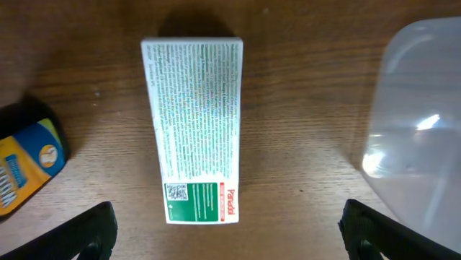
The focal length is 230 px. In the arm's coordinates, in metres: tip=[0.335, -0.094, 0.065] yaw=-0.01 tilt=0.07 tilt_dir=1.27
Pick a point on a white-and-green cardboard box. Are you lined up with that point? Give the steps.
White-and-green cardboard box: pixel (196, 130)
Spot straight below the gripper: (228, 154)
Offset right in the image ≈ -0.018 m
Offset up in the image ≈ 0.016 m
Image right, in the arm's axes = (cos(yaw), sin(yaw)) = (cos(-0.01), sin(-0.01)) = (1.000, -0.010)
Image up, in the arm's axes = (-sin(yaw), cos(yaw)) = (0.010, 1.000)
Move = offset right × image right + offset up × image up = -0.018 × (1.000, -0.010) + 0.016 × (0.010, 1.000) = (-0.018, 0.016) m
Goal = tip + move = (0.335, -0.094) + (-0.018, 0.016) = (0.317, -0.078) m
Length of the move = √((-0.018)² + 0.016²) = 0.024 m
Lined up (within 0.02 m)? 0.024 ≥ 0.02, so no
